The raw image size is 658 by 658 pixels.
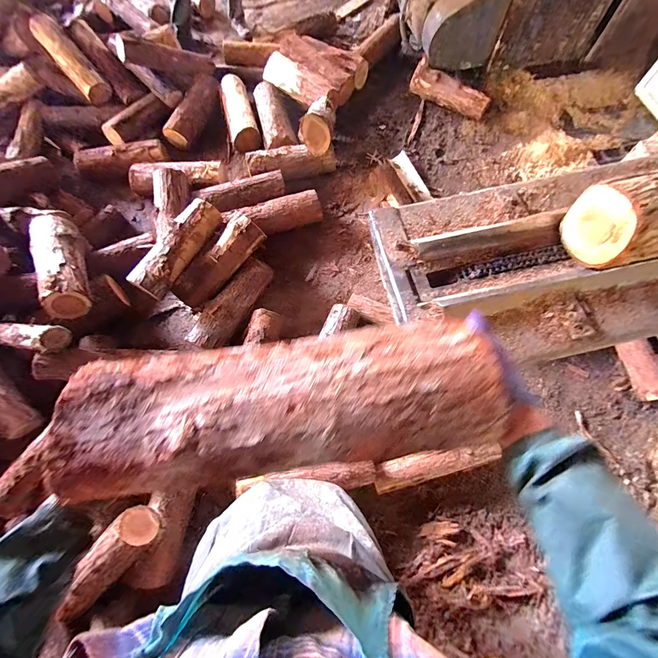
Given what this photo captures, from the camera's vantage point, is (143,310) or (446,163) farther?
(446,163)

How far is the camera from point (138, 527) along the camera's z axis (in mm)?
1019

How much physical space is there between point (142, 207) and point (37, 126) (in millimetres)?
712

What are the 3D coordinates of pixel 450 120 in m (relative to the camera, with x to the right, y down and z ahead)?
(0.756, -1.305, 1.977)

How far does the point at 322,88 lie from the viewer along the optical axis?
6.160 feet

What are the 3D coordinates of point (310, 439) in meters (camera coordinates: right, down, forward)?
(-0.019, 0.114, 0.326)

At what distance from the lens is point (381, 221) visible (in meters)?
0.685

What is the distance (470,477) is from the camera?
126.0 cm

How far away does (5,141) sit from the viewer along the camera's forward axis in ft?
6.254

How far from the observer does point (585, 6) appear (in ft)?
5.740

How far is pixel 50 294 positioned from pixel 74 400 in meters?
1.198

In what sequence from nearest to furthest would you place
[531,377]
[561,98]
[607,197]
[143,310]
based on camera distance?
1. [607,197]
2. [531,377]
3. [143,310]
4. [561,98]

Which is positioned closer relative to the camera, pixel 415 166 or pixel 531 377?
pixel 531 377

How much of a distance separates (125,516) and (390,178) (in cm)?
185.0

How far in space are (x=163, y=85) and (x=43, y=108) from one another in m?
0.681

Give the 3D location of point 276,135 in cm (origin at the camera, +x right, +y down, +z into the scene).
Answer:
(-29.7, -108.3, 177.4)

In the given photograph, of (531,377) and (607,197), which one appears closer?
(607,197)

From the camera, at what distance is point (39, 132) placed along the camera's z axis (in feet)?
5.820

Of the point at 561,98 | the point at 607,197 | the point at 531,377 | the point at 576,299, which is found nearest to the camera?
the point at 607,197

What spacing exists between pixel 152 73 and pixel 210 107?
0.372 meters

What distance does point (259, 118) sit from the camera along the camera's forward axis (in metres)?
1.891

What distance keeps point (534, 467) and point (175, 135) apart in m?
2.285

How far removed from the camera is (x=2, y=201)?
1.595 metres
